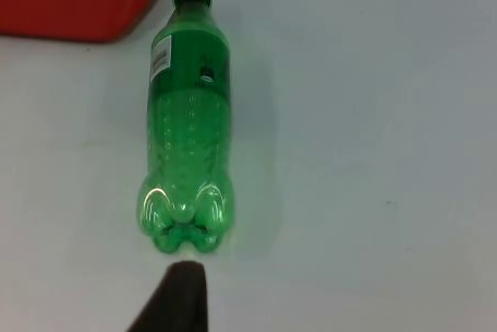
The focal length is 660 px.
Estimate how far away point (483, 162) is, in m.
0.483
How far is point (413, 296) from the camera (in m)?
0.418
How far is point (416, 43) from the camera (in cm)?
56.3
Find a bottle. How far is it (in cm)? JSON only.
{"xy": [185, 198], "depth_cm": 40.7}
